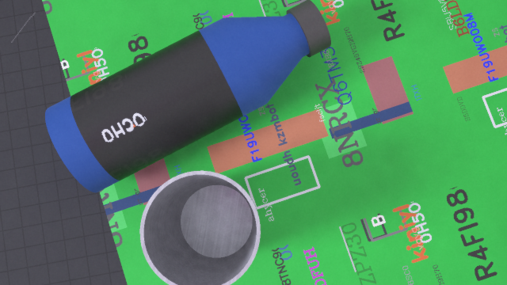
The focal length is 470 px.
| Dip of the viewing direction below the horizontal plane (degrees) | 84 |
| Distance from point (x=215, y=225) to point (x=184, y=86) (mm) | 91 |
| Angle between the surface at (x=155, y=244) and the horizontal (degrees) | 89 |
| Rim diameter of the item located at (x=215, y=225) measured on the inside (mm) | 51 |
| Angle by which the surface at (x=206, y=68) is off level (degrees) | 2 |
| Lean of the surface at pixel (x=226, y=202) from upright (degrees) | 90 |
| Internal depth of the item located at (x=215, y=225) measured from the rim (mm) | 76 |
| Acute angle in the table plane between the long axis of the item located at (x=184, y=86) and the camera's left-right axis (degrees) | 28 |
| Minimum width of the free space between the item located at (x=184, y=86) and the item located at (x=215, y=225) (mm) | 21 |
